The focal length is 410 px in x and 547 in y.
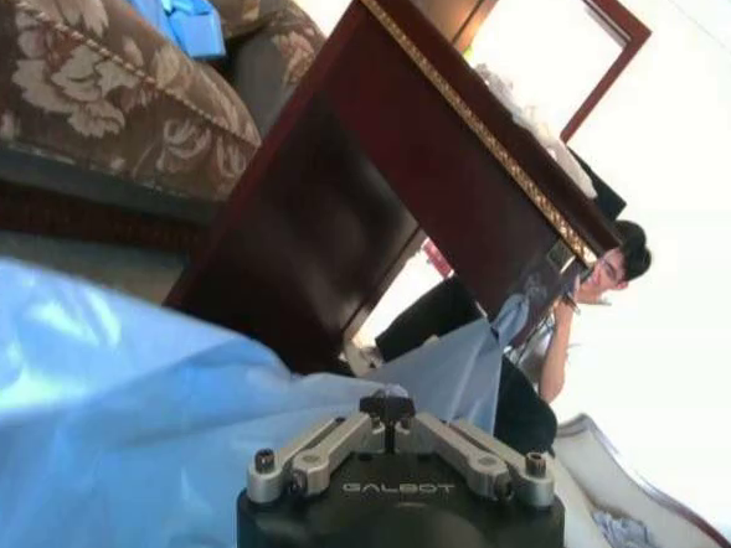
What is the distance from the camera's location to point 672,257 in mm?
2462

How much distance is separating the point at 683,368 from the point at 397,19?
2.711 metres

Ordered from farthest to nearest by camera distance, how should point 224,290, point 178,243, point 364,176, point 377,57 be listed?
1. point 178,243
2. point 364,176
3. point 224,290
4. point 377,57

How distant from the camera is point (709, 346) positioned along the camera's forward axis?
2.385 meters

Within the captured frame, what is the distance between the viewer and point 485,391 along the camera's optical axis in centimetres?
51.7

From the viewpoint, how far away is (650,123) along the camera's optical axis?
8.244 ft

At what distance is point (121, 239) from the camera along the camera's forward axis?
1.038 metres

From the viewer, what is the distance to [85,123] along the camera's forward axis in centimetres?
71.1

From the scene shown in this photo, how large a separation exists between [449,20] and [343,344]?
6.049 ft

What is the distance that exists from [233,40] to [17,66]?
71.4 centimetres

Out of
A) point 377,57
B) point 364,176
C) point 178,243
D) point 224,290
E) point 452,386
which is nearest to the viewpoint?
point 452,386

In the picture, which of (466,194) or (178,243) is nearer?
(466,194)

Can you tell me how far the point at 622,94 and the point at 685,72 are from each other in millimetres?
336

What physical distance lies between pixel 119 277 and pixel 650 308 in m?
2.828

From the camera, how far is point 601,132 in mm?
2618

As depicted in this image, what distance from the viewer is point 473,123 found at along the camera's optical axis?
57.3cm

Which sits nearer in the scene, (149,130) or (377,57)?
(377,57)

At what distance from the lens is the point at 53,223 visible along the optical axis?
86.0 cm

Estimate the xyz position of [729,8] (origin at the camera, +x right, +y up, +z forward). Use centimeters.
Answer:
(212.8, 116.8, 235.5)

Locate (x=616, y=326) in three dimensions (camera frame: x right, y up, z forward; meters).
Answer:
(1.605, -0.253, 2.566)

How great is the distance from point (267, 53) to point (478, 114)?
2.882ft

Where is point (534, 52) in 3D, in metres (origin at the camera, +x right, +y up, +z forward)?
(1.168, 1.149, 2.776)
